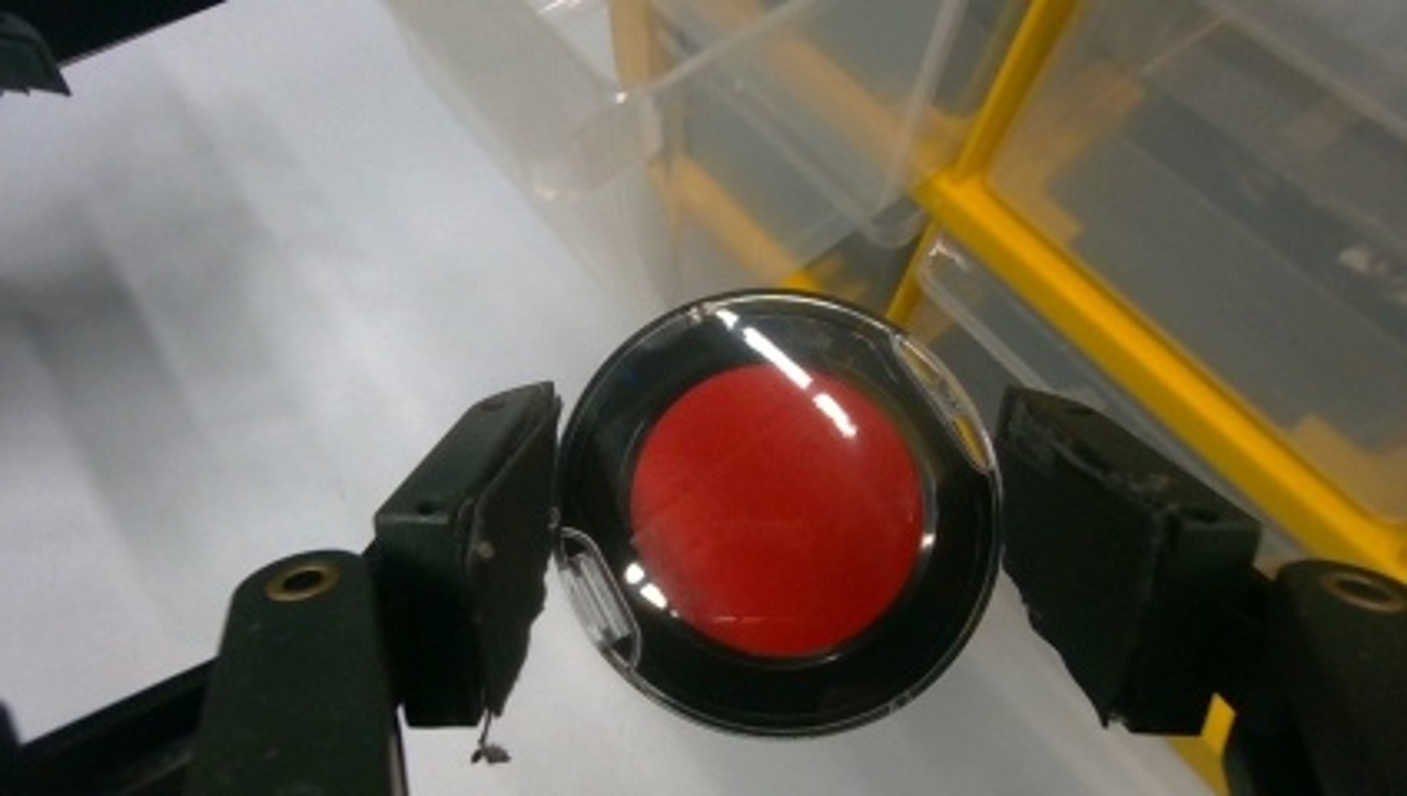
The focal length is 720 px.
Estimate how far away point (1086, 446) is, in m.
0.076
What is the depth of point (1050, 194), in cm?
16.3
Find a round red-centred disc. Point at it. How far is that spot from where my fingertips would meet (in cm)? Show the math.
Where the fingertips would meet: at (759, 439), depth ~ 11.2 cm
Round red-centred disc: at (774, 489), depth ~ 8.3 cm
Ahead = object depth - fingertip depth = 8.3 - 11.2 = -2.9 cm
Right of the fingertips ~ 0.0 cm
Down from the fingertips ~ 0.4 cm
Distance = sqrt(ahead**2 + right**2 + down**2) = sqrt((-2.9)**2 + 0.0**2 + 0.4**2) = 2.9 cm
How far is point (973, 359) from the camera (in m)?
0.224
